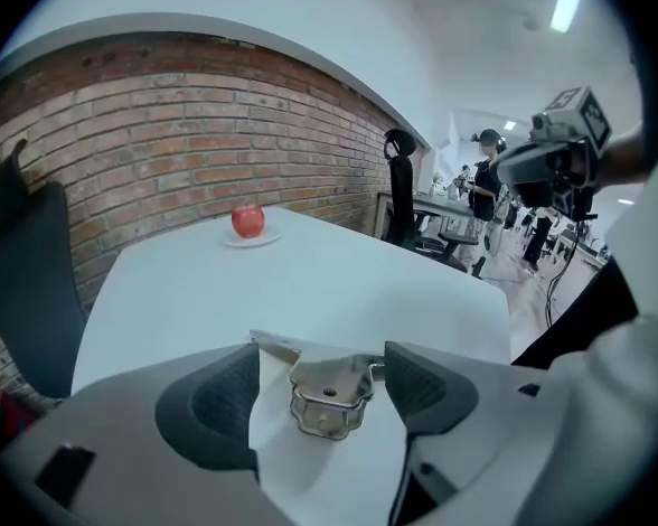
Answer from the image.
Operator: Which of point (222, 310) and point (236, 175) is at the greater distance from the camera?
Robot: point (236, 175)
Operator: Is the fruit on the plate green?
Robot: No, it's red.
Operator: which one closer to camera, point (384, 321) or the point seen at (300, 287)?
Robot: point (384, 321)
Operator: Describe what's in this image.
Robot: A wide-angle gripper view shows a metal clamp-like part between the jaws over a white table with a red apple on a plate, with a brick wall, office chairs and people in the background.
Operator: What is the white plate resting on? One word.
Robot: Table
